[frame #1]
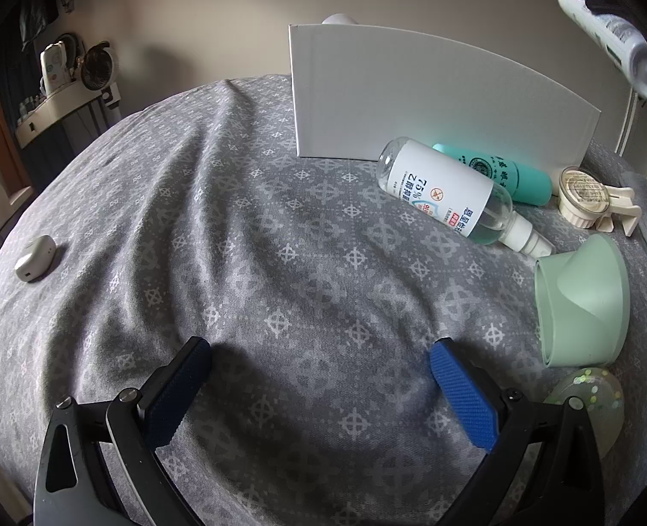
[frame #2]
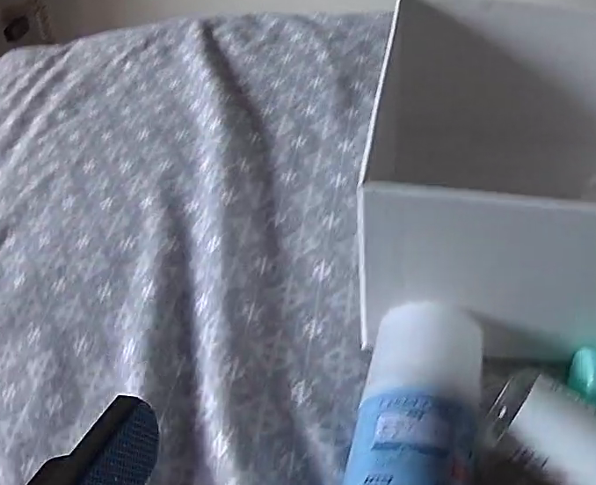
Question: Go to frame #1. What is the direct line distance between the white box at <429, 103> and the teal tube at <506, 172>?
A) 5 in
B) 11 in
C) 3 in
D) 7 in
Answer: C

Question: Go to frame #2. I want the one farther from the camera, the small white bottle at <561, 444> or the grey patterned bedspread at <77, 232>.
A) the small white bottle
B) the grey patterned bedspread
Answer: B

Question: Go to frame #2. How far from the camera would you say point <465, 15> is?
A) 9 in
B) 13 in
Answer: B

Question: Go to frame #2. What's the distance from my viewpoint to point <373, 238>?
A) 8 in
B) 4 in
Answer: A

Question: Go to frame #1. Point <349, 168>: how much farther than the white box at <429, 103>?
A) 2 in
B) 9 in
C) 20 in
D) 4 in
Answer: A

